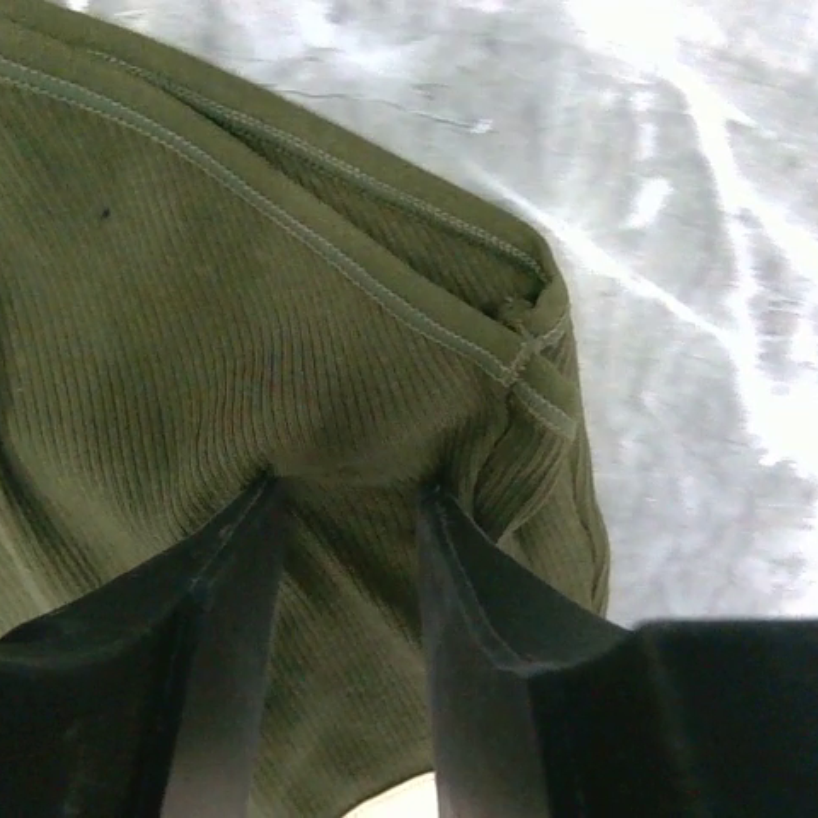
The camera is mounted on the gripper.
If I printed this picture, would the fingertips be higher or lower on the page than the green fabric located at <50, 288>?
lower
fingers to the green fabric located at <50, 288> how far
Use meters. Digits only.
0.068
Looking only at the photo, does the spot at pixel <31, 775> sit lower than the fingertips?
yes
